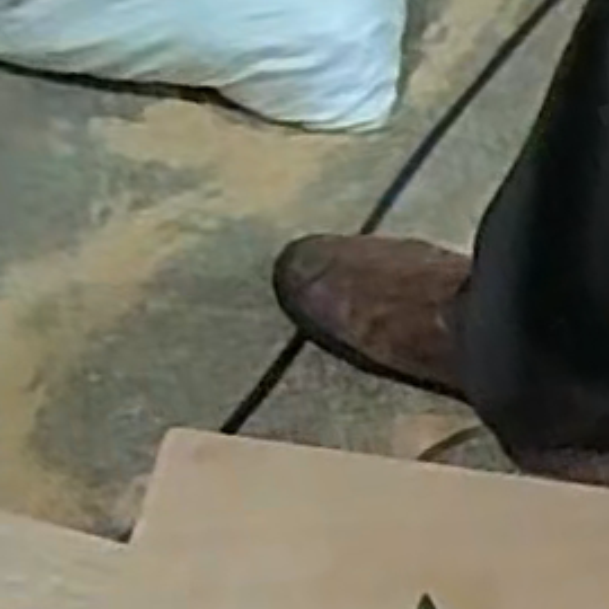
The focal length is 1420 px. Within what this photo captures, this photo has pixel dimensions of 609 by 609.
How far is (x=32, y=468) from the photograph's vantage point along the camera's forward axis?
92.3 centimetres

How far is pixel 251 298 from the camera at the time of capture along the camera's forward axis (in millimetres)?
1030

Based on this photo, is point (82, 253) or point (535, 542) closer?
point (535, 542)

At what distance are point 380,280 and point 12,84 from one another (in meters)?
0.41

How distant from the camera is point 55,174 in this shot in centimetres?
111.7

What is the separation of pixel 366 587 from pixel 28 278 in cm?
54.3

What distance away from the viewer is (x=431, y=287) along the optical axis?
0.93m

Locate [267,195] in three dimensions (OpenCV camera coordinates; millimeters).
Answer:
(-29, -87, 1143)

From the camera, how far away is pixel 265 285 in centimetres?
103.9

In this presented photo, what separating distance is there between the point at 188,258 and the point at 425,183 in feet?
0.67

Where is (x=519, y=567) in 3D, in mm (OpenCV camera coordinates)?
(89, 109, 584)

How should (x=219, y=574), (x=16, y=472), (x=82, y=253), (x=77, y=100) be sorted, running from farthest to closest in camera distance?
(x=77, y=100), (x=82, y=253), (x=16, y=472), (x=219, y=574)

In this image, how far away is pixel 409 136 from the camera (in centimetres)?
118.2

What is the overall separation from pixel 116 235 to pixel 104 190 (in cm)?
3.8

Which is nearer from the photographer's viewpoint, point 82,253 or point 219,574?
point 219,574

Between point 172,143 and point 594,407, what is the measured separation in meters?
0.46

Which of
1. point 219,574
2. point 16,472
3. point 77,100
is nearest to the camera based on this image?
point 219,574

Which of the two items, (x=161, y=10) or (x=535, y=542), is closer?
(x=535, y=542)

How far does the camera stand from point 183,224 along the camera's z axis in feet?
3.56

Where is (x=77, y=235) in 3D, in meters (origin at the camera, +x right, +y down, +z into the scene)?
(-0.169, -0.052, 1.095)

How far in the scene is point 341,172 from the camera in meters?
1.17

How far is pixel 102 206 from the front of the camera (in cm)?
111.2

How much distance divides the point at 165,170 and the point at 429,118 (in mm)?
224
